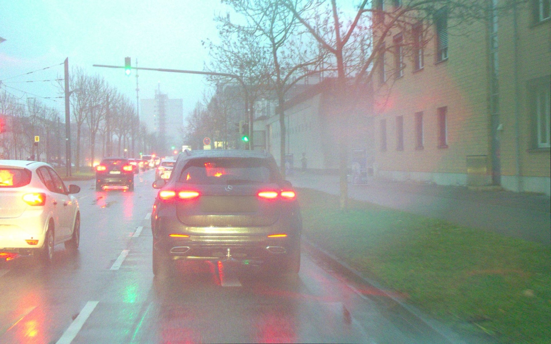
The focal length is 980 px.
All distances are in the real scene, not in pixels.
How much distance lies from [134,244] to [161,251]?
1.20 ft

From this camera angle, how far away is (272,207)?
37.5 ft

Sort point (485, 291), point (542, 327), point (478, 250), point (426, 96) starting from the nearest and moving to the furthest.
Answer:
point (542, 327)
point (485, 291)
point (478, 250)
point (426, 96)

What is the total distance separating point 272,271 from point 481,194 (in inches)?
833

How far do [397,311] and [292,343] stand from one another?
214 cm

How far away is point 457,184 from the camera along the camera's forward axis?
3727 cm

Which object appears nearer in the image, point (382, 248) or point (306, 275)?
point (306, 275)

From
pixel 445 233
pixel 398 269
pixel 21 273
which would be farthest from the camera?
pixel 445 233

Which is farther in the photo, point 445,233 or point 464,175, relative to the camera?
point 464,175

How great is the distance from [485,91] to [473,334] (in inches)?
1046

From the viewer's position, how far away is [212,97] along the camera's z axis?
11373 mm

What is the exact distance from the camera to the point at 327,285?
11.4 m

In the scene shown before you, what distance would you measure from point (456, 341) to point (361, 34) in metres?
15.0

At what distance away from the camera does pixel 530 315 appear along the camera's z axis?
843 cm

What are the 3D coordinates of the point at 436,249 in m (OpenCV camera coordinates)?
(2.37, 1.18, 14.32)

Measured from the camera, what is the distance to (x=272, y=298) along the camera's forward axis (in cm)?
1132

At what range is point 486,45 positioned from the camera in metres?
33.3

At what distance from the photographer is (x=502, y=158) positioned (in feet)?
106

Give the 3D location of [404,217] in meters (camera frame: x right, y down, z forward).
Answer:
(2.89, 1.07, 21.71)

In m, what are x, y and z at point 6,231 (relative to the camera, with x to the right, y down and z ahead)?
(-3.48, 0.82, 12.80)

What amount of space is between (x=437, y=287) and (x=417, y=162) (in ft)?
111

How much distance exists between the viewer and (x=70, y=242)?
1297 cm

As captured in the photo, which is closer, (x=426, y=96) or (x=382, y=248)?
(x=382, y=248)
